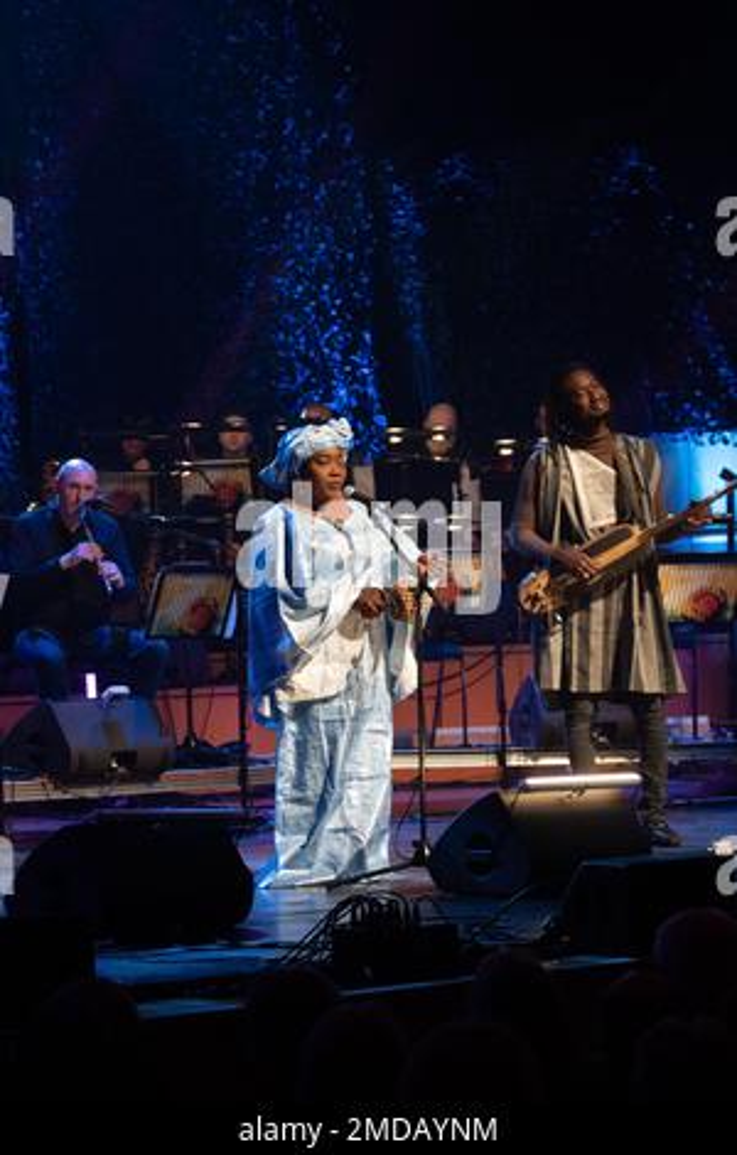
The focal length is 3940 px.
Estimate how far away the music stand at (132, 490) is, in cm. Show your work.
Endpoints: (99, 491), (155, 491)
Actual size ≈ 34.8 cm
Size in the image = 155 − 99 = 56 px
Distance = focal length × actual size / size in the image = 3940 × 34.8 / 56 = 2448.4 cm
